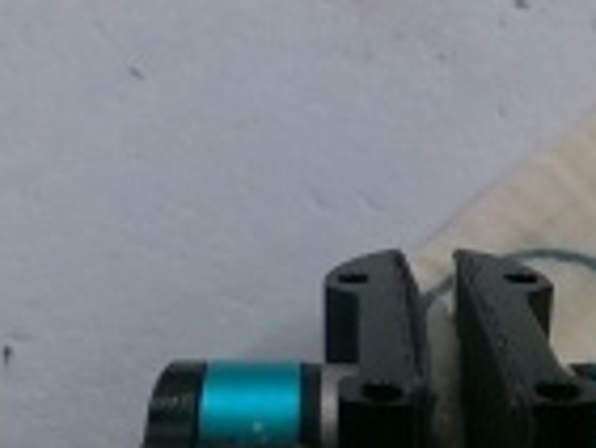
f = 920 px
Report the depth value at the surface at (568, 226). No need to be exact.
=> Roughly 12 centimetres
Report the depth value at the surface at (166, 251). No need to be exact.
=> Roughly 13 centimetres
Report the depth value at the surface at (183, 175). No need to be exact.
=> Roughly 13 centimetres
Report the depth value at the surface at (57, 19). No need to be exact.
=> Roughly 15 centimetres
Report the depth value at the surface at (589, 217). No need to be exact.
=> Roughly 12 centimetres
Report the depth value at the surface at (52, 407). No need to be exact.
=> Roughly 11 centimetres
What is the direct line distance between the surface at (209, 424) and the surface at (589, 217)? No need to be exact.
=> Roughly 6 centimetres
